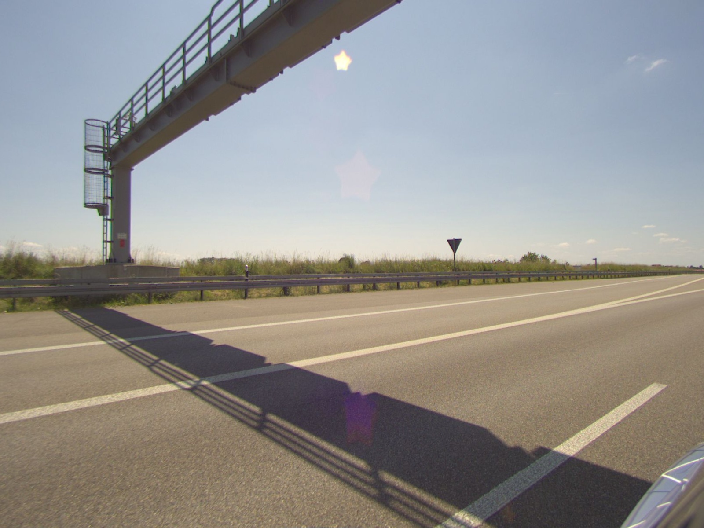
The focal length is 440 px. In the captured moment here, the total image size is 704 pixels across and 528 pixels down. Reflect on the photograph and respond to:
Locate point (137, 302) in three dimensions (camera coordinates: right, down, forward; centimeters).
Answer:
(-754, 128, 1489)

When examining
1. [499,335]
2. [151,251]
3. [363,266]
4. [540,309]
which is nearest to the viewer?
[499,335]

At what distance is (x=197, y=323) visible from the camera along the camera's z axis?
1022 cm

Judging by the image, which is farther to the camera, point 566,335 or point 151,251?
point 151,251

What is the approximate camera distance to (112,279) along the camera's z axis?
1438cm

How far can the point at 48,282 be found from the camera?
514 inches

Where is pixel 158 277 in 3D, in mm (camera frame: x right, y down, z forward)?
(-7844, 523, 17278)

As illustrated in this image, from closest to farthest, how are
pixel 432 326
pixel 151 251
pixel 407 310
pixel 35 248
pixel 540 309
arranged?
pixel 432 326 < pixel 407 310 < pixel 540 309 < pixel 35 248 < pixel 151 251

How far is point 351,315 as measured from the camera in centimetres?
1216

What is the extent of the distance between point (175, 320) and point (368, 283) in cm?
1399

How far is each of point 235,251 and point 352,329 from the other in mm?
13128

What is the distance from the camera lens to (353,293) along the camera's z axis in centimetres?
2048

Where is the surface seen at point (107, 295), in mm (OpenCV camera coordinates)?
(-9135, 1158, 15803)

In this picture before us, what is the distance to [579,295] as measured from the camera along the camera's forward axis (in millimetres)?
20035

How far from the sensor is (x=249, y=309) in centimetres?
1324

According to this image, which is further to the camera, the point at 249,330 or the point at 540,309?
the point at 540,309

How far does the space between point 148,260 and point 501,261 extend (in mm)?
31852

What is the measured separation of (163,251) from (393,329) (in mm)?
13697

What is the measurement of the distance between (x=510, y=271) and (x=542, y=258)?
29.5 ft

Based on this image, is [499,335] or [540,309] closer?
[499,335]

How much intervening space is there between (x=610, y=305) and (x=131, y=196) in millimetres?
18372

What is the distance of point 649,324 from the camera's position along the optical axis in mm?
10868

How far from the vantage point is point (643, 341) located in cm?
870
